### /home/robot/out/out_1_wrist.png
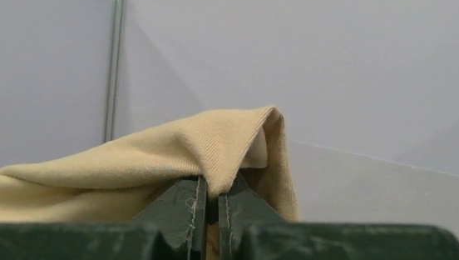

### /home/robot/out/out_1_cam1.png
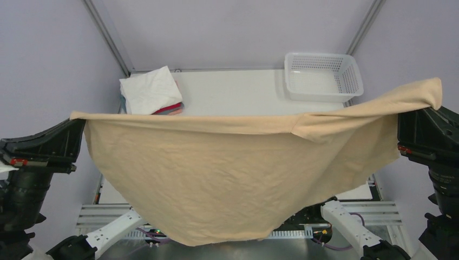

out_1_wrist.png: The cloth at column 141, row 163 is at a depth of 12 cm.
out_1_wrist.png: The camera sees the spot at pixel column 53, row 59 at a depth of 97 cm.
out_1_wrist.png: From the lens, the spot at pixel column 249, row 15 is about 91 cm away.
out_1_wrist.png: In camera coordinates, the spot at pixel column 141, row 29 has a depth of 109 cm.
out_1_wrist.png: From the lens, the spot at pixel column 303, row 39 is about 86 cm away.
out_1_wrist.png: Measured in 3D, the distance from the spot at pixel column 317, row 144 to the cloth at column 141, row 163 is 78 cm.
